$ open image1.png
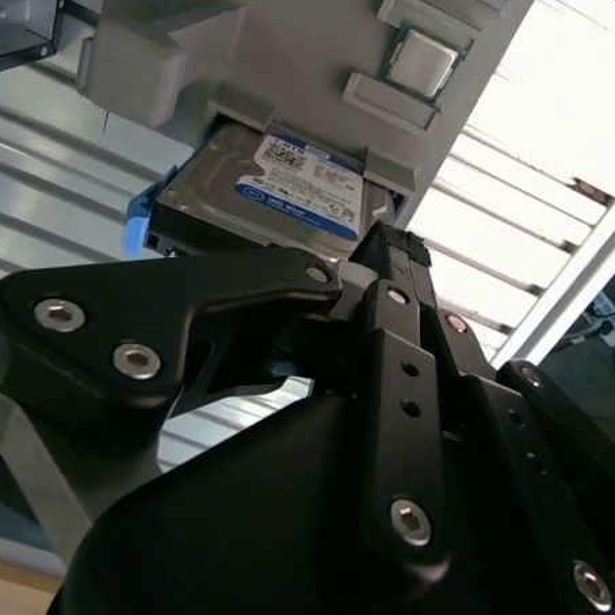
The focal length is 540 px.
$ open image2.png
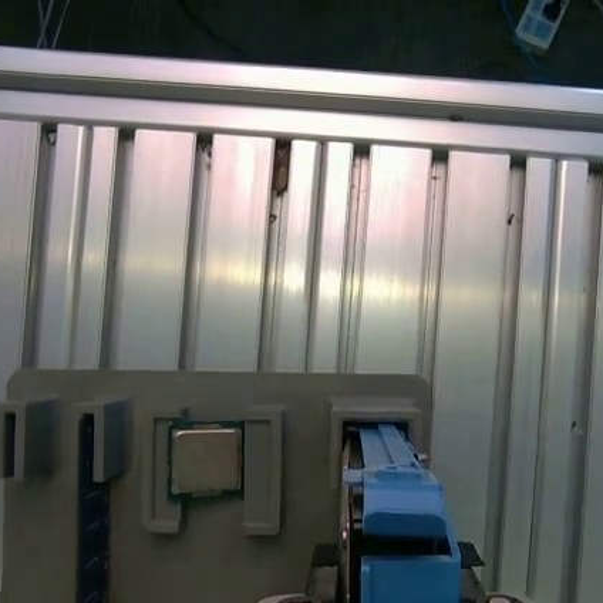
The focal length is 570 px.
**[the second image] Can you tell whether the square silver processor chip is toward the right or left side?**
left

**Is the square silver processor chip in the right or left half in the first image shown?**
right

